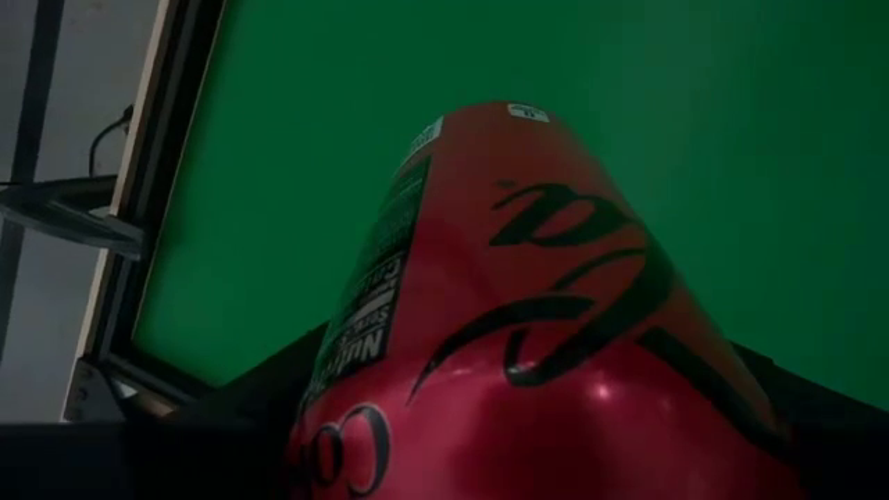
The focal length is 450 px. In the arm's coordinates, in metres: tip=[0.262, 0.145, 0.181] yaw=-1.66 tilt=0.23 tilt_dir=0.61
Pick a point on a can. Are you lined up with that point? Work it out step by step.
Can: pixel (528, 306)
Going straight down, the gripper lands at: (489, 332)
Gap right in the image ≈ 0.008 m
Gap up in the image ≈ 0.021 m
Image right, in the arm's axes = (cos(yaw), sin(yaw)) = (cos(-1.66), sin(-1.66)) = (-0.089, -0.996)
Image up, in the arm's axes = (-sin(yaw), cos(yaw)) = (0.996, -0.089)
Move = gap right · image right + gap up · image up = 0.008 · (-0.089, -0.996) + 0.021 · (0.996, -0.089) = (0.020, -0.010) m
Goal = tip + move = (0.262, 0.145) + (0.020, -0.010) = (0.282, 0.135) m
Distance to move = √(0.020² + (-0.010)²) = 0.022 m
Lined up (within 0.02 m)? 0.022 ≥ 0.02, so no
